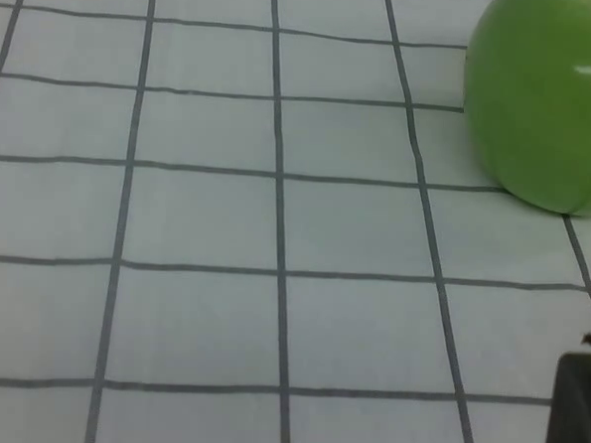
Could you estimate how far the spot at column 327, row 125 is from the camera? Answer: 12.2 in
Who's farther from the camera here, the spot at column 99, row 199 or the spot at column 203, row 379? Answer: the spot at column 99, row 199
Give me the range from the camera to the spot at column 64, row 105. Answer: 11.7 in
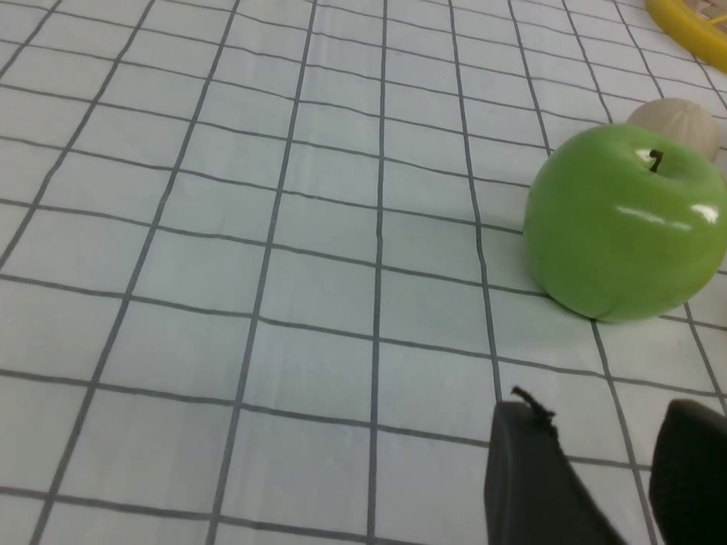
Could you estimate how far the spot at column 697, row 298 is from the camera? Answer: 12.9 in
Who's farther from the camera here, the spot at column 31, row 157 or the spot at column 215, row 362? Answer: the spot at column 31, row 157
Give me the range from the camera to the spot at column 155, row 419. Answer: 8.6 in
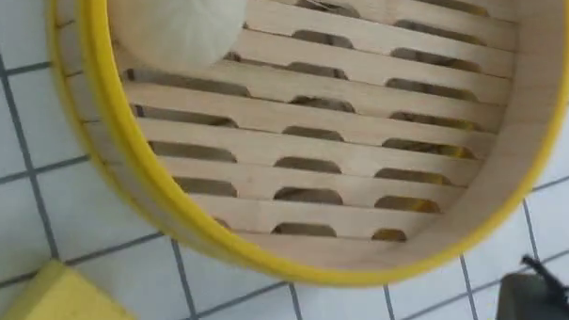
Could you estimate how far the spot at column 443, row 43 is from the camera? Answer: 15.2 in
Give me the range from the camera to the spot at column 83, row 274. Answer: 13.9 in
